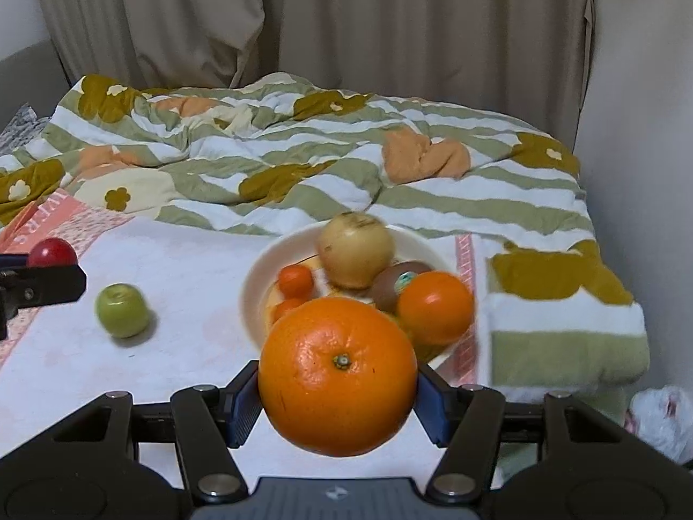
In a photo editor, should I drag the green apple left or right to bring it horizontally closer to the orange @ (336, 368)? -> Right.
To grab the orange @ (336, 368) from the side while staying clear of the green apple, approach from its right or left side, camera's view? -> Right.
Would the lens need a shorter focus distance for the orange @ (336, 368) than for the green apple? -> Yes.
